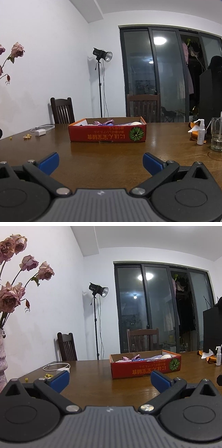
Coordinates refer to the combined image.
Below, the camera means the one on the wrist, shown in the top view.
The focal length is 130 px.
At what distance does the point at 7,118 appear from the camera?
63.5cm

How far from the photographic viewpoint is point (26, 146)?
0.462 meters

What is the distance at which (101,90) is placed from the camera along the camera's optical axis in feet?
7.224

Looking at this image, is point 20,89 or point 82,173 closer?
point 82,173

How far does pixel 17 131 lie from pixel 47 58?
29.67 inches

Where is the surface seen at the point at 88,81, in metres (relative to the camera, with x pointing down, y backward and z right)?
(-0.515, -2.171, -0.386)

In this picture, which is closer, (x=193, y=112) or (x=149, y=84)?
(x=149, y=84)

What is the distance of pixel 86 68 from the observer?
2.130 m

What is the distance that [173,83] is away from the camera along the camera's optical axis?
213.1cm

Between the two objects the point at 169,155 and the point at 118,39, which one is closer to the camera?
the point at 169,155

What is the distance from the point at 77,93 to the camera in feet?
5.779

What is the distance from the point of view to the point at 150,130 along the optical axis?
26.26 inches

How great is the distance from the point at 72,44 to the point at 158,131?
1.615m

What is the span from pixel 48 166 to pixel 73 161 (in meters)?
0.267

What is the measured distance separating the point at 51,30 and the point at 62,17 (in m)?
0.403

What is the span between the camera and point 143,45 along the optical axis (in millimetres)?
2159

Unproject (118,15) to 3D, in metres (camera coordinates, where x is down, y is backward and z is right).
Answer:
(-1.934, -2.051, 0.188)

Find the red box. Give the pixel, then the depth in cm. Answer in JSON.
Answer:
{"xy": [107, 132], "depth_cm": 50.4}
